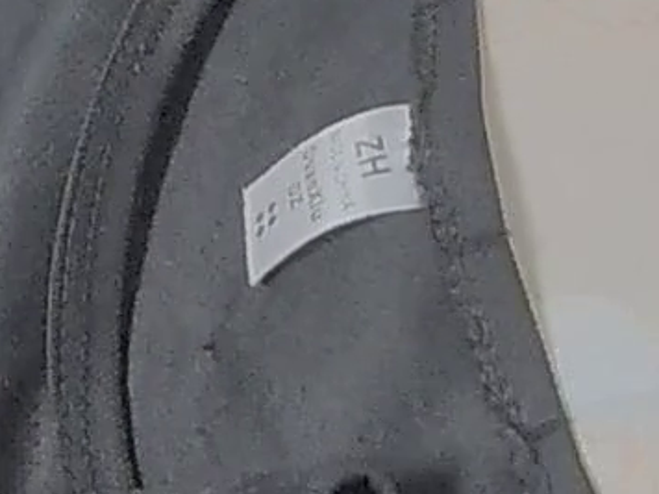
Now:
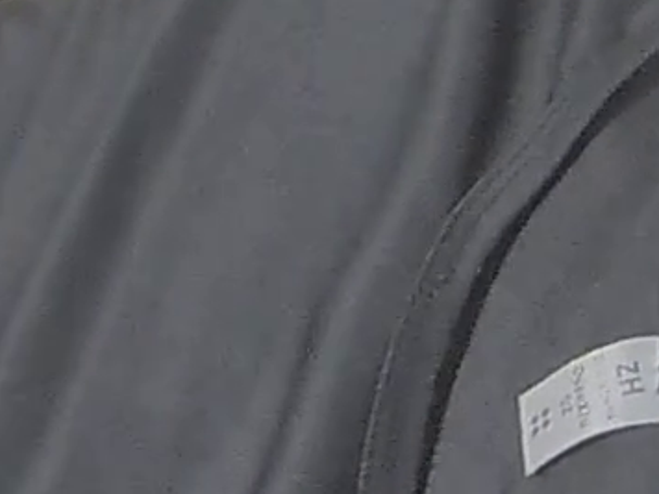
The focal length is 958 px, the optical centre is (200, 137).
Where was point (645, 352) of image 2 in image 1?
[389, 125]
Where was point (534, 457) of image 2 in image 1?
[259, 263]
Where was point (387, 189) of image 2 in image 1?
out of view
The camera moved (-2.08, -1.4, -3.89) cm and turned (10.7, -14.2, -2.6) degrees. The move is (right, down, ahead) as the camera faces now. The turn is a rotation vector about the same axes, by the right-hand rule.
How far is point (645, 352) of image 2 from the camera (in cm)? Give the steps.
In image 1: (389, 125)
Lens distortion: too large to triangulate
Depth ≈ 16.9 cm
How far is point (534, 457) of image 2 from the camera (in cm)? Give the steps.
In image 1: (259, 263)
Lens distortion: too large to triangulate
Depth ≈ 17.1 cm
